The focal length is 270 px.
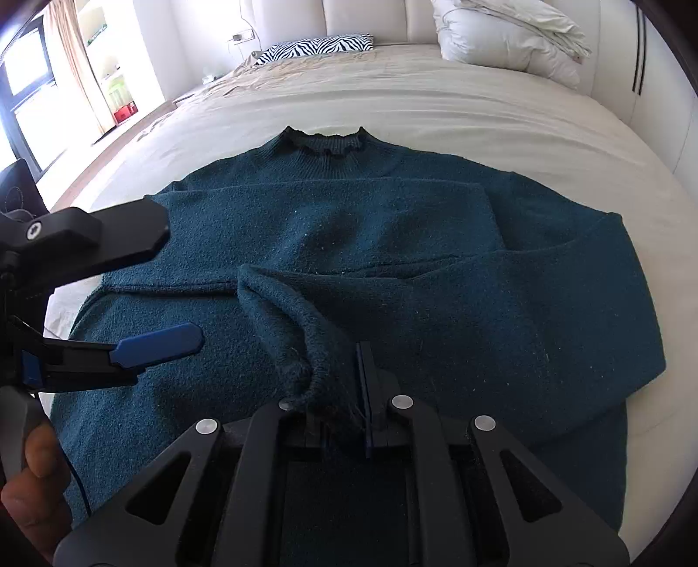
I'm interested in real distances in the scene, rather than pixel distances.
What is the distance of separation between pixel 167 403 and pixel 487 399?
191 millimetres

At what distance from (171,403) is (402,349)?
146mm

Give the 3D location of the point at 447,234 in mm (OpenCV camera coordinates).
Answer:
(79, -33, 189)

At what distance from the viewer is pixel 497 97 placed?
410 mm

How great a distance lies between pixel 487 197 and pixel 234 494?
257mm

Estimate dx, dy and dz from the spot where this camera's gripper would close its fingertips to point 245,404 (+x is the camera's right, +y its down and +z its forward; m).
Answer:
(-0.056, 0.035, 0.004)

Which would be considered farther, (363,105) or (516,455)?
(363,105)

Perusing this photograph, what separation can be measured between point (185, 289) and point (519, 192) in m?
0.324

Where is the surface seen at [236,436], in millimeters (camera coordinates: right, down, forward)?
(-32, 48, 67)

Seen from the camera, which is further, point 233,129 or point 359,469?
point 233,129

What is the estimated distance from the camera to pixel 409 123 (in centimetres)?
33.8

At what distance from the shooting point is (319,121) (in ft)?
1.247

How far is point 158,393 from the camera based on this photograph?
13.4cm

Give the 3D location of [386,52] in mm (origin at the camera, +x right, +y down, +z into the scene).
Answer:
(197, -1011, 874)

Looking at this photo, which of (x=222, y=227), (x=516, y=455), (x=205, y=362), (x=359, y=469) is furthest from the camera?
(x=222, y=227)

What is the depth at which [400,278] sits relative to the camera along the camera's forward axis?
0.556ft

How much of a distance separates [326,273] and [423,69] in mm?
785

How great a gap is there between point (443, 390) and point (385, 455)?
79 mm

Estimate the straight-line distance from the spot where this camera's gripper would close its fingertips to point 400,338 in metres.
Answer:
0.035

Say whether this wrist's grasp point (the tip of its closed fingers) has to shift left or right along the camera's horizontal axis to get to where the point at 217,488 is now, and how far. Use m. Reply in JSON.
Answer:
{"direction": "left", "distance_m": 0.033}

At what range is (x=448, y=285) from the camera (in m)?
0.162

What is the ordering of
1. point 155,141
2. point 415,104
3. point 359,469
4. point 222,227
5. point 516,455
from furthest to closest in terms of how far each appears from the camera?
1. point 155,141
2. point 415,104
3. point 222,227
4. point 359,469
5. point 516,455

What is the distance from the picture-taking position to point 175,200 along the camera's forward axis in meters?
0.268

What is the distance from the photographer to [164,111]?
4.374 feet

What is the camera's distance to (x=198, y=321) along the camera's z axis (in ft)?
0.554

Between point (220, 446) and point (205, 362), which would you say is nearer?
point (220, 446)

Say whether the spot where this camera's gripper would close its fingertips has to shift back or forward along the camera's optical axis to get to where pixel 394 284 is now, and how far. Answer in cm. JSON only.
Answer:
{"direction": "forward", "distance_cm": 3.3}
